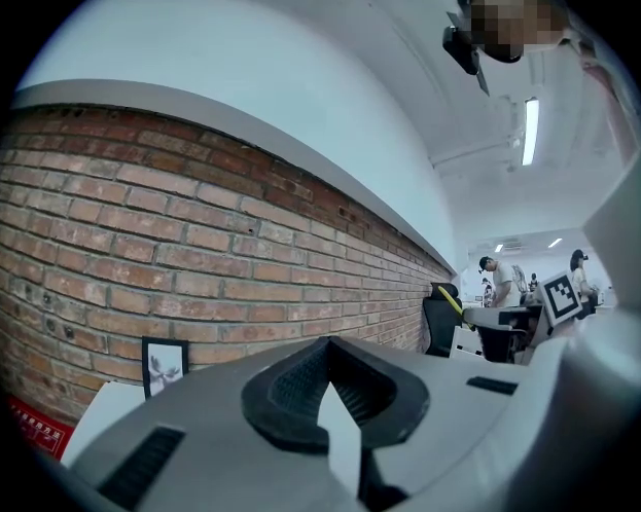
The distance between the lens and the point at (459,331) is 26 inches.
The straight-line distance between the point at (383,160) and the point at (459,331) is 41 inches.
Straight-line distance, the point at (305,302) to the point at (438,207): 74 inches.
Between the point at (183,216) and the point at (383,160), the object deeper in the scene is the point at (383,160).
From where the picture was taken, the point at (296,177) is about 20 inches away.
Of the two, the point at (186,216) and the point at (438,207), the one nearest the camera is the point at (186,216).
